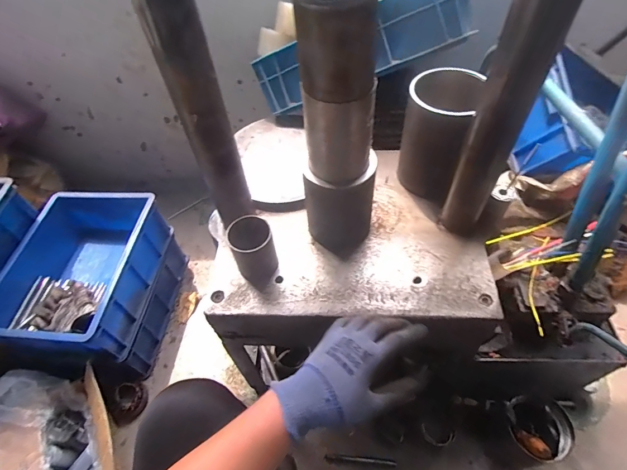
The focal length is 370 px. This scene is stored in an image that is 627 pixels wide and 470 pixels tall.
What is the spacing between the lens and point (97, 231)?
3.381ft

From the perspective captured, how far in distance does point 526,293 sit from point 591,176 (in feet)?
0.729

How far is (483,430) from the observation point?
819 mm

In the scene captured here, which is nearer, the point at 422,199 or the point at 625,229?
the point at 422,199

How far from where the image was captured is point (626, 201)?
487mm

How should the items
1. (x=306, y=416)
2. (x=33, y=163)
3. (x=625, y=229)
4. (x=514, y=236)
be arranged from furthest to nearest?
(x=33, y=163) → (x=625, y=229) → (x=514, y=236) → (x=306, y=416)

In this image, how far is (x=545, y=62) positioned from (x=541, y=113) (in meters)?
0.401

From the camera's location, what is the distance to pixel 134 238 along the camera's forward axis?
0.889 metres

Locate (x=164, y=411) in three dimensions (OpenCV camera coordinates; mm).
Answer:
(-185, 220, 458)

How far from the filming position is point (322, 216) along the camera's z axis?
59.6 cm

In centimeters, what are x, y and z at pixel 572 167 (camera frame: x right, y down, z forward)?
(50.1, -13.1, 71.0)

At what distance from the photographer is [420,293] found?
575 mm

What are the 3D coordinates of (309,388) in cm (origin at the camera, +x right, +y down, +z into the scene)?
(-0.4, 16.9, 40.4)

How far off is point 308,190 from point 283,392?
0.981 ft

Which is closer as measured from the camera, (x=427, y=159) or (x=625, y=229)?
(x=427, y=159)

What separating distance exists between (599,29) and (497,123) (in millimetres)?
817

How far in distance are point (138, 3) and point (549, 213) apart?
0.771 meters

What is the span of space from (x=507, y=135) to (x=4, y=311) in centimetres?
110.3

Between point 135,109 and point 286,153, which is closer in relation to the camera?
point 286,153

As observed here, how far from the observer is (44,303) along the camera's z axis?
0.882 metres

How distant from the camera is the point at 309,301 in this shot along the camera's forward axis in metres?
0.576

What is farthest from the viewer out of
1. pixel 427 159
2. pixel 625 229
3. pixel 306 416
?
pixel 625 229

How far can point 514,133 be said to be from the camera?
0.483 m
